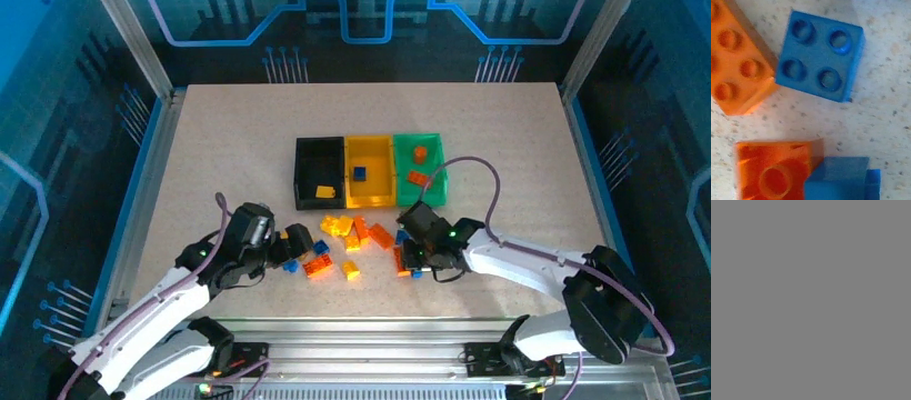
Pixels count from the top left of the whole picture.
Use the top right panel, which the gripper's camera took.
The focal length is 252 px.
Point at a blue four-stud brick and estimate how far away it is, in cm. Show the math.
Location: (820, 55)
Opposite edges: (810, 93), (830, 19)
Size in pixels = √((830 − 810)² + (93 − 19)²) = 77 px
Real size ≈ 3.1 cm
Distance from the camera = focal length × real size / size in pixels = 252 × 3.1 / 77 = 10.1 cm
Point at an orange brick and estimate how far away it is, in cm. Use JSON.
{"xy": [774, 184], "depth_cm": 10.5}
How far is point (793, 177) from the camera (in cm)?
10.3
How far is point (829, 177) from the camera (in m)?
0.088
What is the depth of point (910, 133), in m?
0.120
